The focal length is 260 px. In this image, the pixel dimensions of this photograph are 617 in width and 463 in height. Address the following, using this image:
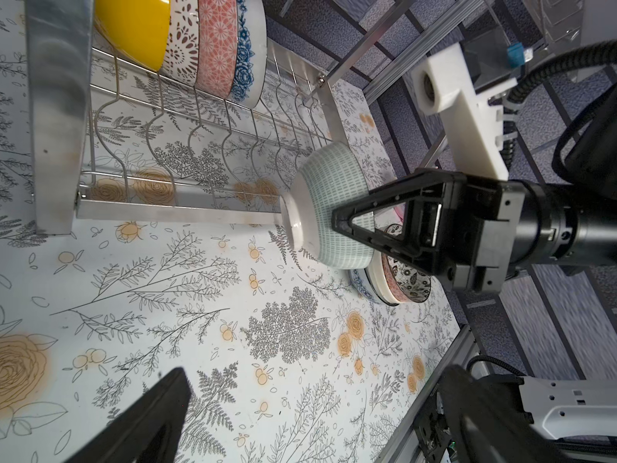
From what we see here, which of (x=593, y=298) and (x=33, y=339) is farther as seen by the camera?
(x=593, y=298)

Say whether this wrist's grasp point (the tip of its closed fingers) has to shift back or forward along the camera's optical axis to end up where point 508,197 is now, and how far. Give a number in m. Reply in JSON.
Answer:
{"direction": "forward", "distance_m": 0.043}

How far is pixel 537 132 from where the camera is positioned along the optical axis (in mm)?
593

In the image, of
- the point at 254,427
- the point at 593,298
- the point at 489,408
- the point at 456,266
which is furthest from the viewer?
the point at 593,298

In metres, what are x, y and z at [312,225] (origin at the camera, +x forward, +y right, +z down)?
(0.205, 0.003, -0.004)

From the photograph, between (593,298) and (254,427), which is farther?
(593,298)

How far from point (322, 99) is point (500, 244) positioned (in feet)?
1.444

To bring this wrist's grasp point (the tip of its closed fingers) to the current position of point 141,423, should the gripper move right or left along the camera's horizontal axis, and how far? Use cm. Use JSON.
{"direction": "left", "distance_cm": 4.9}

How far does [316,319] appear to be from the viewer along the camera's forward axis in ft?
1.183

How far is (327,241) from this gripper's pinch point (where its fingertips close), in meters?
0.113

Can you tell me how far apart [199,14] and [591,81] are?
0.755 m

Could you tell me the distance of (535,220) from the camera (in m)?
0.164

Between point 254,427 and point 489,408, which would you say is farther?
point 254,427

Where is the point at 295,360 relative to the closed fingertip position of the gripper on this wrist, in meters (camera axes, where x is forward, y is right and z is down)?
(0.221, -0.017, 0.096)

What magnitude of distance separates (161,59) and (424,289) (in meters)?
0.435

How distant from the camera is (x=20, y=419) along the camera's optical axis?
169 millimetres

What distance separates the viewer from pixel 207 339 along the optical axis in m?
0.259

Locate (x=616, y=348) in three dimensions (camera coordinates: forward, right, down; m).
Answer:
(0.536, 0.647, 0.230)

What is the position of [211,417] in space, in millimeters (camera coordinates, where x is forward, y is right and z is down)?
(238, -88, 159)

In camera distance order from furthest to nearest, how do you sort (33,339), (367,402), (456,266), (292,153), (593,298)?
1. (593,298)
2. (292,153)
3. (367,402)
4. (33,339)
5. (456,266)

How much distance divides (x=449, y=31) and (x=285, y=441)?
3.051ft

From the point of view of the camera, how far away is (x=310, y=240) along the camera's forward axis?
211mm

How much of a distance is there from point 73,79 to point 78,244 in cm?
15.2

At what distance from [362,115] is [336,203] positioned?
0.630m

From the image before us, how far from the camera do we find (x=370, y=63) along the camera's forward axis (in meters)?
0.770

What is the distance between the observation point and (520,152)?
0.618m

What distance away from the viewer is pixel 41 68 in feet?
0.363
